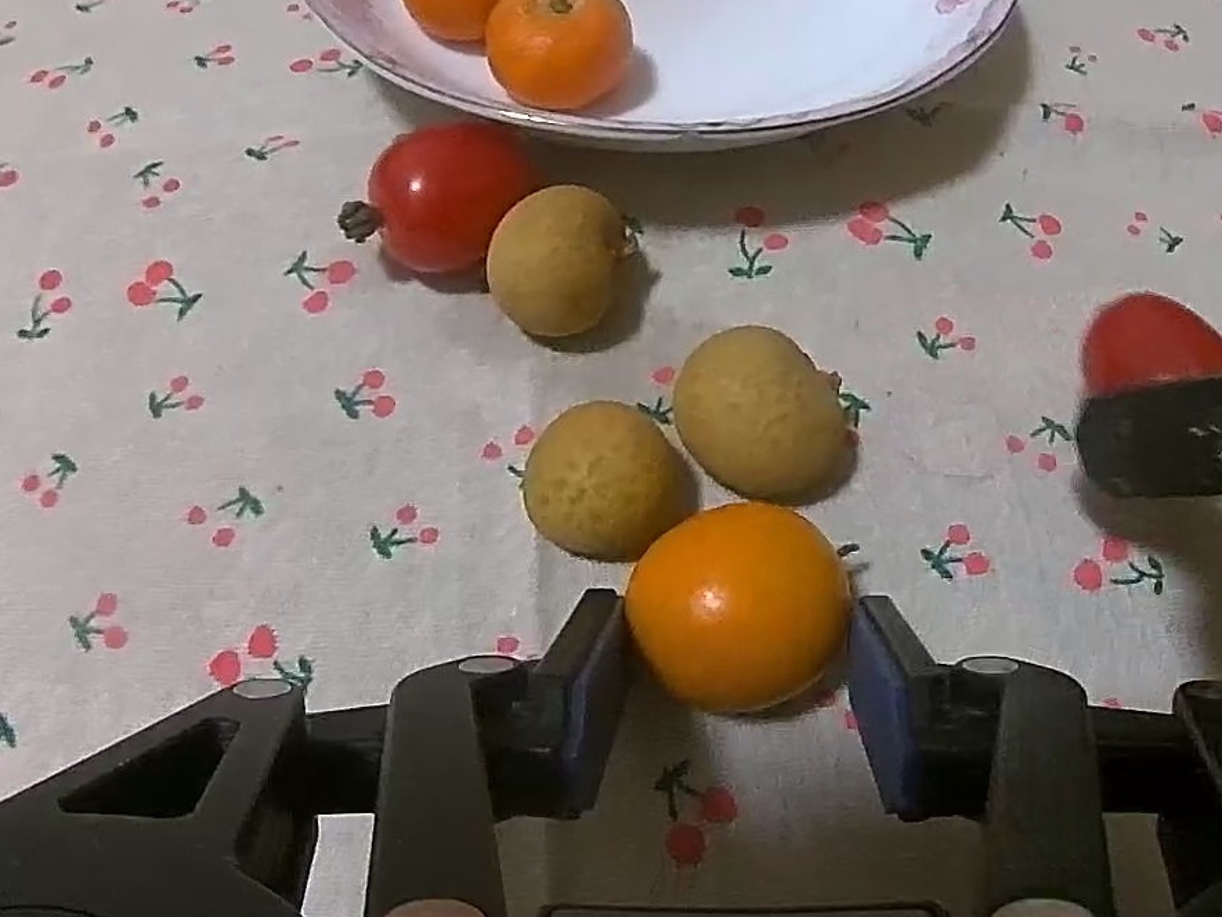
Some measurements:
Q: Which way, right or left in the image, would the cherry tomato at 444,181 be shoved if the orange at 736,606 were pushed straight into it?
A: Left.
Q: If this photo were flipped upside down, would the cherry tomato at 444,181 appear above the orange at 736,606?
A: No.
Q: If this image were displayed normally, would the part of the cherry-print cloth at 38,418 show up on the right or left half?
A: Left.
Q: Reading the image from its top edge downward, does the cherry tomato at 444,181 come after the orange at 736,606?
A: No.
